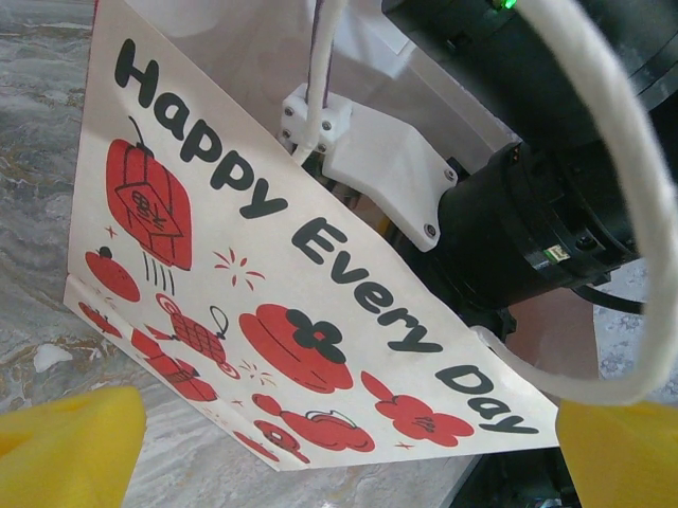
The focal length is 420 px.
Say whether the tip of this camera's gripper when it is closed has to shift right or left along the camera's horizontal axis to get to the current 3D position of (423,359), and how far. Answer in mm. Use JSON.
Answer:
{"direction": "right", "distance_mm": 27}

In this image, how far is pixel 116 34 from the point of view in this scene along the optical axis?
12.2 cm

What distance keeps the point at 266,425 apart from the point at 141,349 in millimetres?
102

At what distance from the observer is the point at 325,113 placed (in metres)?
0.14

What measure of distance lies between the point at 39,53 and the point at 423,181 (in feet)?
1.32

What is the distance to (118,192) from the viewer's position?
0.568 feet

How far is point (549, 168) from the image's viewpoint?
0.445 ft

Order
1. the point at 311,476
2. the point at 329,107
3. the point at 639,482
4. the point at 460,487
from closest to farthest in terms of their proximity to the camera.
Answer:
the point at 639,482
the point at 329,107
the point at 311,476
the point at 460,487

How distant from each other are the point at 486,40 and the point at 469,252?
84mm

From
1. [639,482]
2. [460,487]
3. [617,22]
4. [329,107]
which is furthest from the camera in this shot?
[460,487]

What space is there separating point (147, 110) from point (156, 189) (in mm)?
33

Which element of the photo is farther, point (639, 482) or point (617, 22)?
point (617, 22)

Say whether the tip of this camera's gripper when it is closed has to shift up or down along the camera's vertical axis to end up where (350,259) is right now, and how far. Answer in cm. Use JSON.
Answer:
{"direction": "up", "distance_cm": 3.3}

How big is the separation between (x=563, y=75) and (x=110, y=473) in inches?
5.08

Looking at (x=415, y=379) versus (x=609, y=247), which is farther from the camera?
(x=415, y=379)

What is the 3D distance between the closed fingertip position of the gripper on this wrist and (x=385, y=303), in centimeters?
5.4

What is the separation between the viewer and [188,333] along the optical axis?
0.23 m

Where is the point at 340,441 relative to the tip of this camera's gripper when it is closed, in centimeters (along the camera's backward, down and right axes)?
(-13.5, 6.8, -0.3)

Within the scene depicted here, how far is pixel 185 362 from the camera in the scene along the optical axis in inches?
10.16

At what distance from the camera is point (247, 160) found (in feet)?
0.43

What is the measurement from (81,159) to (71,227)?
0.06 meters

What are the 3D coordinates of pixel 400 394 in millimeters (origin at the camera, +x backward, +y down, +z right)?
(-171, 58, 23)

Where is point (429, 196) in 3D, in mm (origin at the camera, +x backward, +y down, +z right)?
(-173, -24, 36)

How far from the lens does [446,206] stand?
0.17 meters

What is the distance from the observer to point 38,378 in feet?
0.91

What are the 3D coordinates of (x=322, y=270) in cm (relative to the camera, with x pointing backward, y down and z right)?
(-14.5, 0.5, -0.8)

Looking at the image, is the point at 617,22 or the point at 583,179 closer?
the point at 617,22
